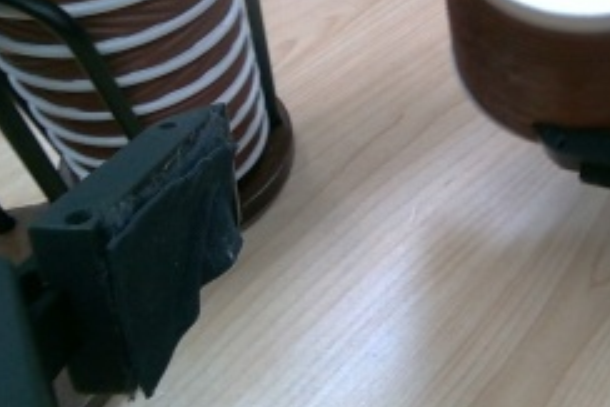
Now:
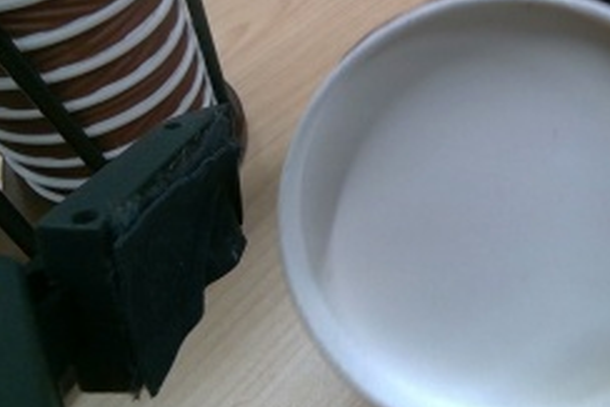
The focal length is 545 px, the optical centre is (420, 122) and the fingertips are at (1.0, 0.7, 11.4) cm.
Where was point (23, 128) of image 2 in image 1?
[89, 129]
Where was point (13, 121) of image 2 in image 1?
[81, 121]
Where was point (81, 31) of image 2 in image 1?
[156, 37]
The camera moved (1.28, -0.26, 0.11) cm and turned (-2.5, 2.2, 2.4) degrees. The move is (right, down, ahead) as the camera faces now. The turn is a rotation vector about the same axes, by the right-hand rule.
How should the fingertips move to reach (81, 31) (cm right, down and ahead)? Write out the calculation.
Same point in image 1: (156, 37)
Lens distortion: small
Without the rotation = (156, 37) rotated by (2.5, -2.2, -2.4) degrees = (124, 22)
Disparity in x = 124 − 81 = 43 px
Pixels from centre = 124 − 420 = -296 px
Depth = (focal length × move right − pixels from centre × move ahead) / disparity = (545 × 1.28 − (-296) × 0.11) / 43 = (697.6 − (-32.56)) / 43 = 730.16 / 43 = 17.0 cm
Right of the camera = (x − centre x) × depth / focal length = (81 − 420) × 17.0 / 545 = -10.6 cm
Down from the camera = (y − centre y) × depth / focal length = (31 − 122) × 17.0 / 545 = -2.8 cm
From the fingertips = (right, down, depth) − fingertips = (-10.6, -2.8, 17.0) − (1.0, 0.7, 11.4) = (-11.6, -3.5, 5.6) cm
Would closing now pinch that exact spot? no
